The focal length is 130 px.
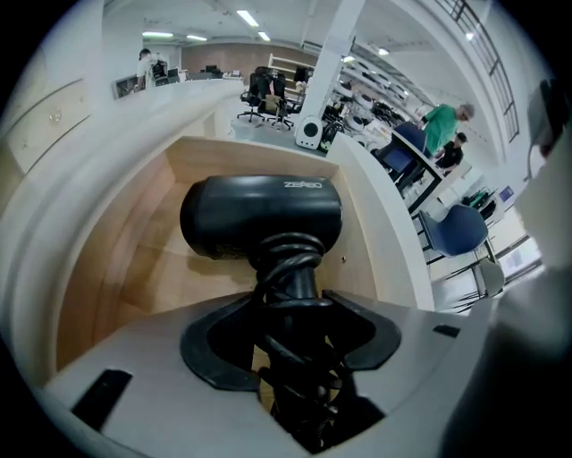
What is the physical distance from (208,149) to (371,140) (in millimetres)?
2286

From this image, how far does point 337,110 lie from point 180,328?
7.994 ft

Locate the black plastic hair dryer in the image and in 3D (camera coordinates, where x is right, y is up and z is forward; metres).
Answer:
[260, 220], at (-0.021, 0.006, 0.098)

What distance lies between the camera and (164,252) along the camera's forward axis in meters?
0.123

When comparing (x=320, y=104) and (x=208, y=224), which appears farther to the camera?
(x=320, y=104)

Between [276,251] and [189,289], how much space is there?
0.344 ft

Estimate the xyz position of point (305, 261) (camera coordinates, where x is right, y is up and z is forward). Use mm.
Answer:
(12, -25, 98)

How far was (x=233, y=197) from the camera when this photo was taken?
0.315 ft

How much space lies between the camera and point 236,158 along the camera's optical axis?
15.7 centimetres

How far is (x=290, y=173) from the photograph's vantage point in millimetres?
174

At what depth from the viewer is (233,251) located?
105mm

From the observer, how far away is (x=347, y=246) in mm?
130

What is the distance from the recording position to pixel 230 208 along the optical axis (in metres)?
0.095

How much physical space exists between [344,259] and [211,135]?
0.267 meters

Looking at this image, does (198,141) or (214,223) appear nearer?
(214,223)

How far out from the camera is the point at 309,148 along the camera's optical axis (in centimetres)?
164.4

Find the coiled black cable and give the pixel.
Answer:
(288,259)

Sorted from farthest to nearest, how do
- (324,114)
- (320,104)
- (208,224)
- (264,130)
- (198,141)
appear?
(264,130), (324,114), (320,104), (198,141), (208,224)

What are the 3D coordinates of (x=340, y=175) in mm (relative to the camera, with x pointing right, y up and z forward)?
(67, 67, 160)
